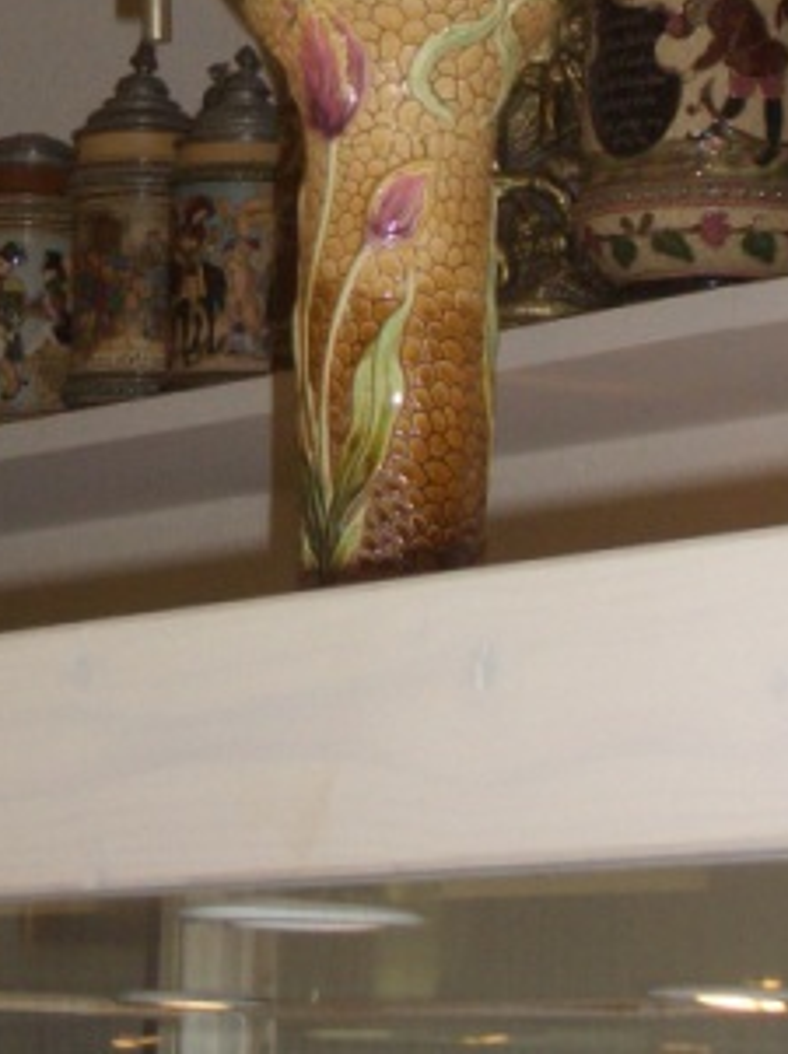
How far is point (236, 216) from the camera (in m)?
3.538
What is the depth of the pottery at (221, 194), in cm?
358.6
